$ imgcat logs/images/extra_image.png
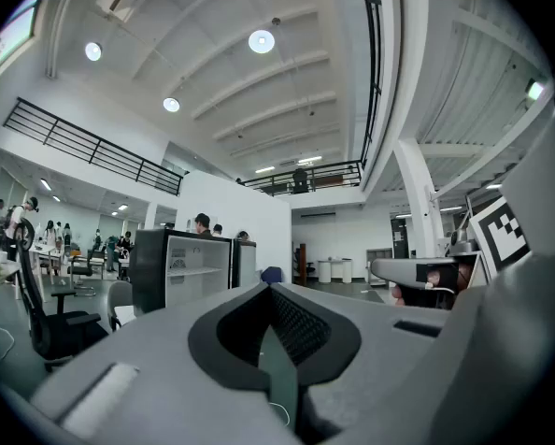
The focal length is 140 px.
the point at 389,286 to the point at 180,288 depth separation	2.97 m
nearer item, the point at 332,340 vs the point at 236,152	the point at 332,340
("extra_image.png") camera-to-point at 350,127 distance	3.70 m
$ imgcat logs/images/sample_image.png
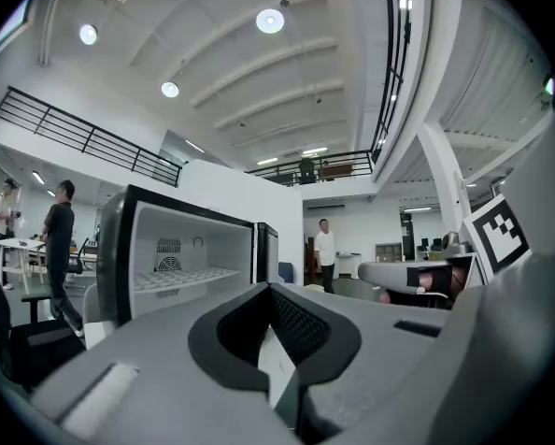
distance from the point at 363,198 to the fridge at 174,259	5.04 m
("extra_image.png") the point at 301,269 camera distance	3.76 m
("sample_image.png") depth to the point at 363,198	4.21 m
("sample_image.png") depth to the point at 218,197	2.91 m
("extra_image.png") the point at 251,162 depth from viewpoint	6.77 m
